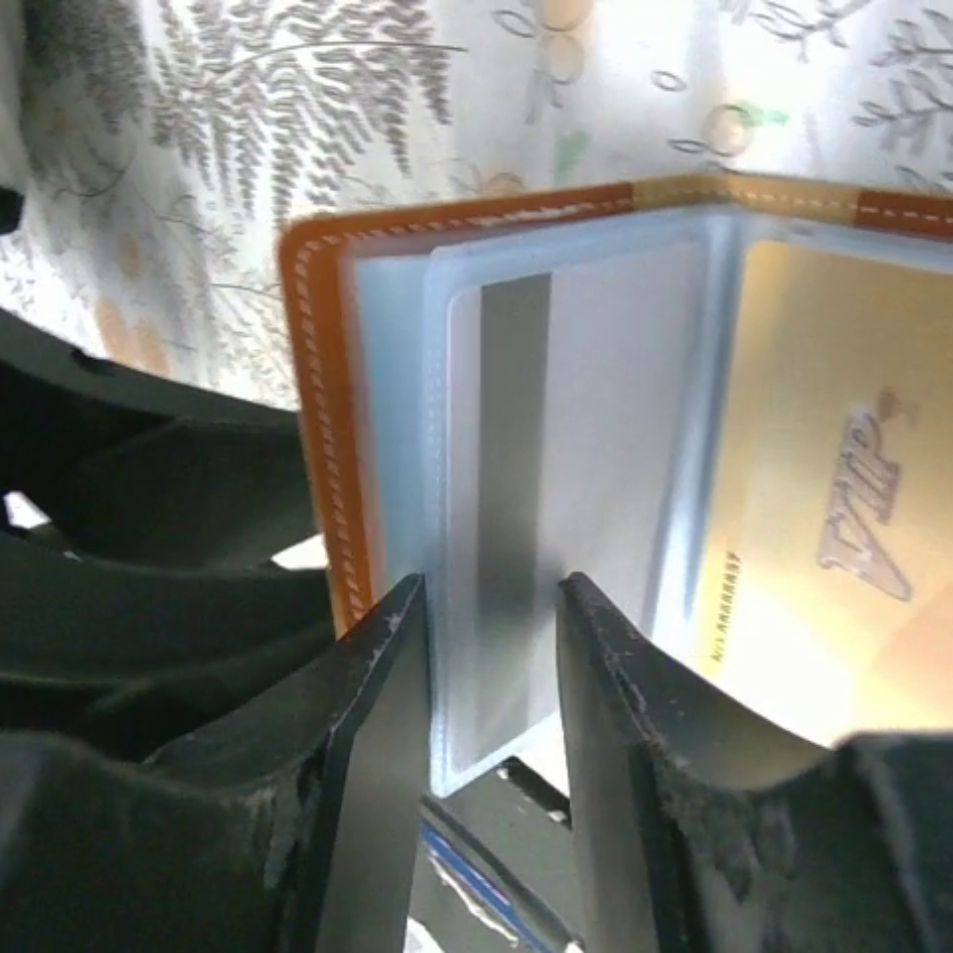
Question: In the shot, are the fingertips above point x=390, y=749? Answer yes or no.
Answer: yes

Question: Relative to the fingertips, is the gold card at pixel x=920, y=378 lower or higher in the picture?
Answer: higher

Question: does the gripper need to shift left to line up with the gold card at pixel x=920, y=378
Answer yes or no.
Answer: no

